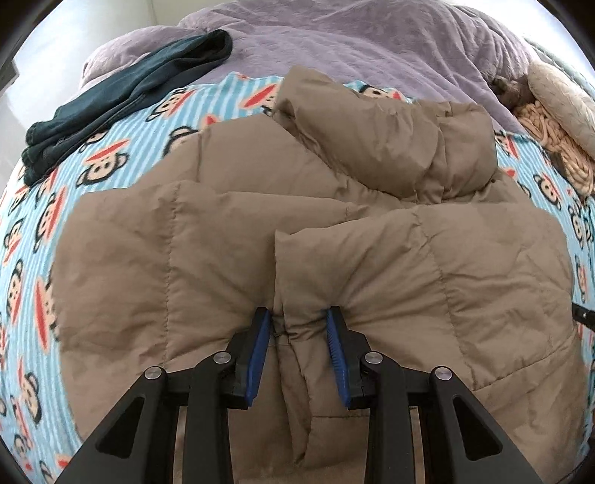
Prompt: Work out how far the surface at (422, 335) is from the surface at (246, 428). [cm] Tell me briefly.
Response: About 9.3 cm apart.

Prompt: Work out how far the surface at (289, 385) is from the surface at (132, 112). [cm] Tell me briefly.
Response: About 38.6 cm apart.

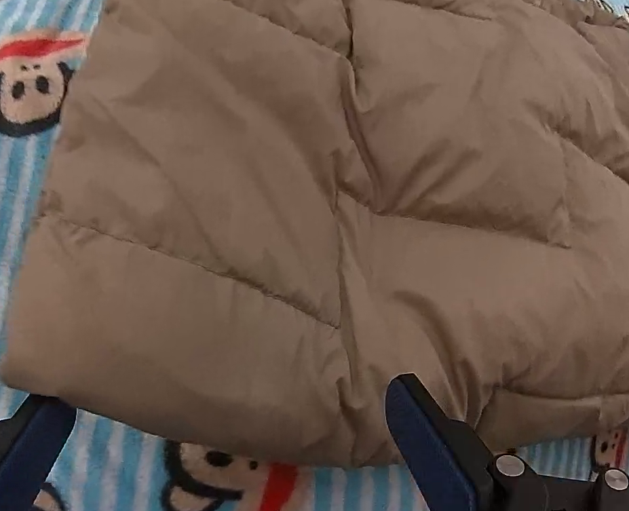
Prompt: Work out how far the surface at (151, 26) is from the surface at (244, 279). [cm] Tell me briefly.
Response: About 10.8 cm apart.

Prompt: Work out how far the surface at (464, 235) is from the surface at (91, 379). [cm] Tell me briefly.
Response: About 18.2 cm apart.

